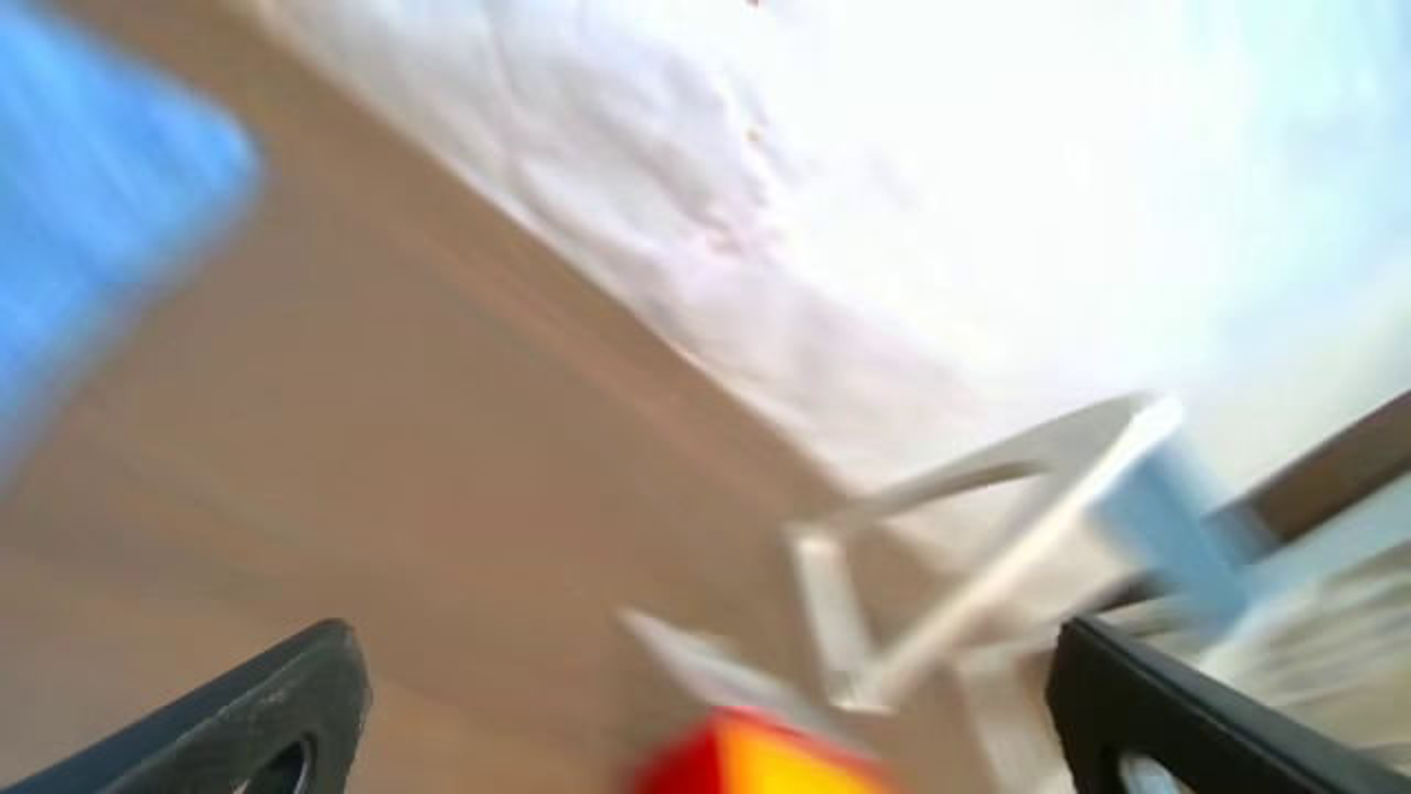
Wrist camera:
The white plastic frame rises 27.4cm from the table.
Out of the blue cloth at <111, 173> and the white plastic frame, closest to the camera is the blue cloth.
